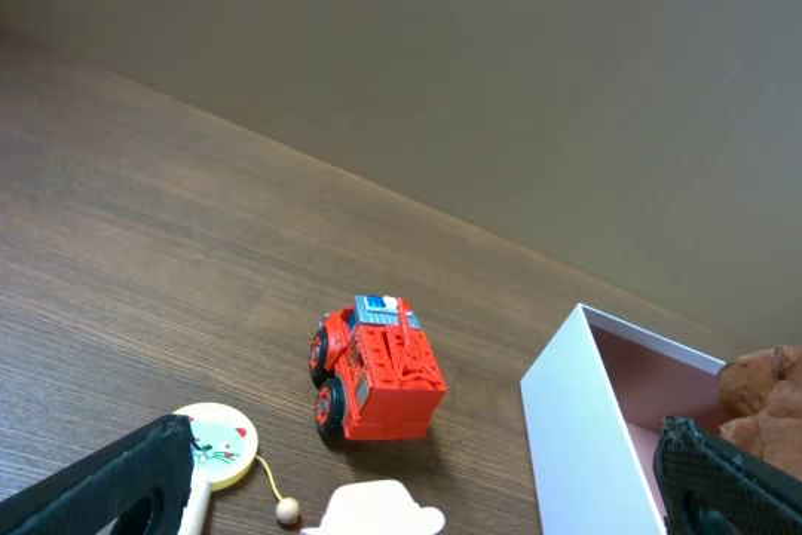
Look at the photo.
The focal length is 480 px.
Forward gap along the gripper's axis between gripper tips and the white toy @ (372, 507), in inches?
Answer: Approx. 3.1 inches.
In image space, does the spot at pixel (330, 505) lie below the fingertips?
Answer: Yes.
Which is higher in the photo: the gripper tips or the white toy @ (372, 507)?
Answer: The gripper tips.
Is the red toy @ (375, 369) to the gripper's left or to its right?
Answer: Left.
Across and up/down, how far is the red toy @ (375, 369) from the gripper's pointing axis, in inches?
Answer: 1.1 inches left, 3.5 inches down.
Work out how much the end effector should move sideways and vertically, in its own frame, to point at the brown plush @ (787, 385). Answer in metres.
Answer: 0.208 metres right, 0.109 metres down.
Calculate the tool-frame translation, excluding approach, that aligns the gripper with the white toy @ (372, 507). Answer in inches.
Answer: 1.0 inches left, 4.8 inches down.
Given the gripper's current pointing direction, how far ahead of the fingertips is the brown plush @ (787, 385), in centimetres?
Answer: Approx. 14.8 centimetres.
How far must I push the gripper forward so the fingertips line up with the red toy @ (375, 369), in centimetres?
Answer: Approx. 13.7 centimetres.
